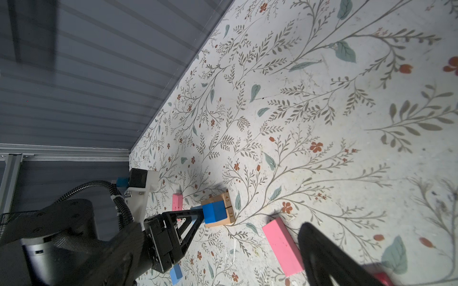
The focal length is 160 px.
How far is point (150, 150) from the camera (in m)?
0.609
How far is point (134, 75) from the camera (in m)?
0.481
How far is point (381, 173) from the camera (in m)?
0.166
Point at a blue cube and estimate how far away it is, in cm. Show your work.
Pixel: (215, 213)
Endpoints: (204, 214), (225, 209)
Size in pixels = √((225 - 204)² + (214 - 209)²) = 22 px
True size ≈ 3.9 cm
Depth = focal length · true size / size in pixels = 160 · 3.9 / 22 = 28.4 cm
